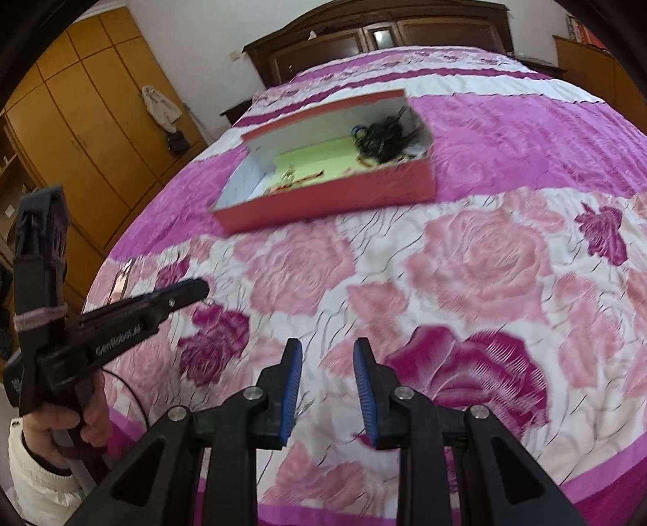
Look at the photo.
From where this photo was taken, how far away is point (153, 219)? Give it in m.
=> approx. 0.523 meters
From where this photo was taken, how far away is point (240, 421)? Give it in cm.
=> approx. 6.0 centimeters
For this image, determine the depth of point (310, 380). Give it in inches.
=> approx. 6.6 inches
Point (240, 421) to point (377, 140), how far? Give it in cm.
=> approx. 33.0 centimeters
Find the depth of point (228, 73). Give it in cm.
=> approx. 167.5 centimeters
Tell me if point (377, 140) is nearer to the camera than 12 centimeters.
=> no
